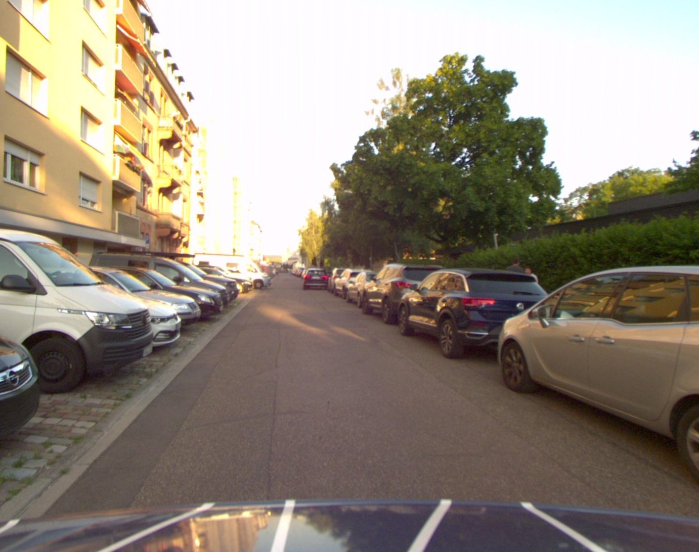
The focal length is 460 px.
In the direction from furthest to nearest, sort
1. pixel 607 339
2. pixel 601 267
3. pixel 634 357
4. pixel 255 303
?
pixel 255 303
pixel 601 267
pixel 607 339
pixel 634 357

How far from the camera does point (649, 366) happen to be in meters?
3.93

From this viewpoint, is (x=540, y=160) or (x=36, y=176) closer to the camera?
(x=36, y=176)

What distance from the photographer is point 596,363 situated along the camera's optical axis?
177 inches

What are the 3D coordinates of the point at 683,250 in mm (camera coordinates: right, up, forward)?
(6538, 514, 10180)

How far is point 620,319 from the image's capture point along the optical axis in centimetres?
456

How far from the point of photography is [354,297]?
19259 mm

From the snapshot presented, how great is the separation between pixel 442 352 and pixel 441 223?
16.4 m

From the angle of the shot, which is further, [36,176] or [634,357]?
[36,176]

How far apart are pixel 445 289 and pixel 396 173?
1836 centimetres

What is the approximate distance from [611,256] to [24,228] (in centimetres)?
1615

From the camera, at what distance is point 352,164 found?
27307 mm

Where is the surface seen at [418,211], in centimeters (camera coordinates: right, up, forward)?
(316, 316, 2309)

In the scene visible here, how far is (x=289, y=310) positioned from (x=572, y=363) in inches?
523

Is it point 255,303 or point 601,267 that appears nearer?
point 601,267

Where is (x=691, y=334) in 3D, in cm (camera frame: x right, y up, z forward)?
(250, -44, 382)

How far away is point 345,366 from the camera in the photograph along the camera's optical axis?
7755 millimetres

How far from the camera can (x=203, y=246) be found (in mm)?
40715

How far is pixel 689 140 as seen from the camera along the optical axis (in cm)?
1306

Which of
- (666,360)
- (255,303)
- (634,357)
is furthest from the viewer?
(255,303)

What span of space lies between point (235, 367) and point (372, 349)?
3.02 meters

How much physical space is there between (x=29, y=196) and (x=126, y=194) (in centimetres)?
1027

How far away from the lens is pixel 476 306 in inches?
298
